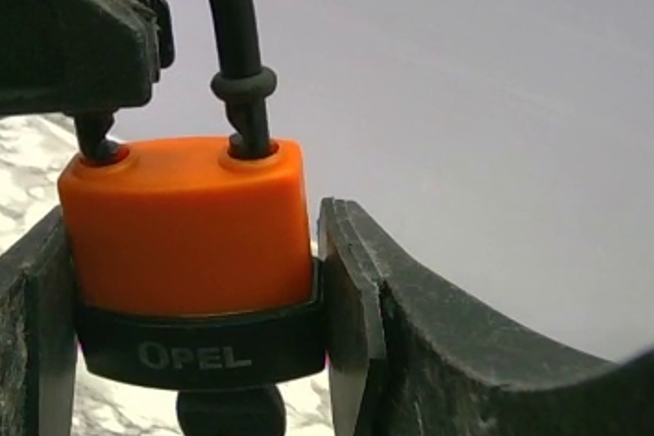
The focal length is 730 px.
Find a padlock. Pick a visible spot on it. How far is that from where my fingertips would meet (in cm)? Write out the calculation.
Where the fingertips would meet: at (206, 213), depth ≈ 14.9 cm
Padlock: at (189, 230), depth ≈ 12.0 cm
Forward = object depth - fingertip depth = 12.0 - 14.9 = -2.9 cm
Right of the fingertips ≈ -0.2 cm
Down from the fingertips ≈ -0.1 cm
Distance = √(forward² + right² + down²) = √((-2.9)² + (-0.2)² + (-0.1)²) = 2.9 cm
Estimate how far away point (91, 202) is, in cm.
12.1
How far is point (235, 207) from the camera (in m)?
0.119
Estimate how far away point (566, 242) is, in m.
0.642
